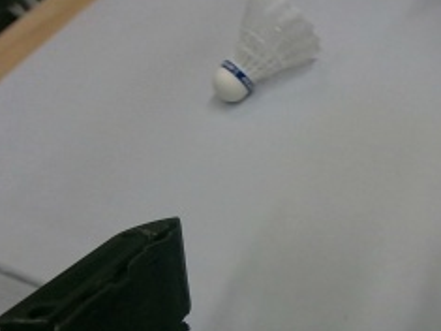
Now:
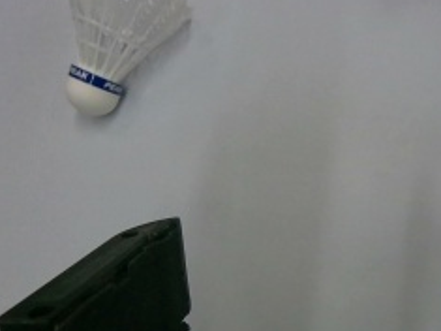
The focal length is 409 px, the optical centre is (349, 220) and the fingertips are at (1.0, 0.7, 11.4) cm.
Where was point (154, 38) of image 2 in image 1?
[290, 59]
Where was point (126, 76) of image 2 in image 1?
[258, 81]
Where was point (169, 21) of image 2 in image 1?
[304, 50]
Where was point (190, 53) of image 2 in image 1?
[308, 79]
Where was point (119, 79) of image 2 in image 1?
[253, 79]
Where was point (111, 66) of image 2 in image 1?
[252, 67]
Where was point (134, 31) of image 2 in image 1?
[277, 48]
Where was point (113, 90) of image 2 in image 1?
[246, 84]
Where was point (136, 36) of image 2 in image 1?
[277, 53]
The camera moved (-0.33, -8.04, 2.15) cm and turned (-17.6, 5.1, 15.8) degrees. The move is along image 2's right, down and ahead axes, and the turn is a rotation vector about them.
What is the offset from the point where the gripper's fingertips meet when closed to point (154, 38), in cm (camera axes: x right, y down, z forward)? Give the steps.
Same point in image 1: (290, 59)
Lens distortion: small
With the camera's turn undone = (290, 59) rotated by (17.6, -5.1, -15.8) degrees = (166, -82)
Shift in y = -82 − 38 = -120 px
Pixels from centre = -82 − 220 = -302 px
Depth = (focal length × move down − pixels from centre × move ahead) / shift = (409 × (-8.04) − (-302) × 2.15) / (-120) = (-3288.36 − (-649.3)) / (-120) = -2639.06 / (-120) = 22.0 cm
Right of the camera ≈ -10.6 cm
Down from the camera ≈ -9.9 cm
Offset = (right, down, depth) − fingertips = (-10.6, -9.9, 22.0) − (1.0, 0.7, 11.4) = (-11.6, -10.6, 10.6) cm
Is that point where the fingertips would close? no
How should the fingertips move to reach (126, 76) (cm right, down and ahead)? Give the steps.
Same point in image 1: (258, 81)
Lens distortion: small
With the camera's turn undone = (258, 81) rotated by (17.6, -5.1, -15.8) degrees = (139, -42)
Shift in y = -42 − 76 = -118 px
Pixels from centre = -42 − 220 = -262 px
Depth = (focal length × move down − pixels from centre × move ahead) / shift = (409 × (-8.04) − (-262) × 2.15) / (-118) = (-3288.36 − (-563.3)) / (-118) = -2725.06 / (-118) = 23.1 cm
Right of the camera = (x − centre x) × depth / focal length = (126 − 349) × 23.1 / 409 = -12.6 cm
Down from the camera = (y − centre y) × depth / focal length = (76 − 220) × 23.1 / 409 = -8.1 cm
Offset = (right, down, depth) − fingertips = (-12.6, -8.1, 23.1) − (1.0, 0.7, 11.4) = (-13.6, -8.8, 11.7) cm
Is that point where the fingertips would close? no
